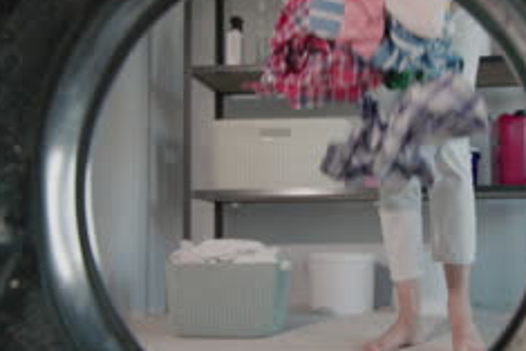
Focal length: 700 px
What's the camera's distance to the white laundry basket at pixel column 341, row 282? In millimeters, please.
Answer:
The depth is 2614mm.
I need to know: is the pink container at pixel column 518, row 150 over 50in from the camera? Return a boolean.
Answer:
True
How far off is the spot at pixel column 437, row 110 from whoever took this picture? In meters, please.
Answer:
1.394m, roughly.
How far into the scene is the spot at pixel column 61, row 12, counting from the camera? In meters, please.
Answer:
0.683m, roughly.
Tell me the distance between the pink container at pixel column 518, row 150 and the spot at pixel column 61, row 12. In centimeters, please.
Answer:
218.2cm
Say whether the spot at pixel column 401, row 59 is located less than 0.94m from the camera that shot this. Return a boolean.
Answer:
False
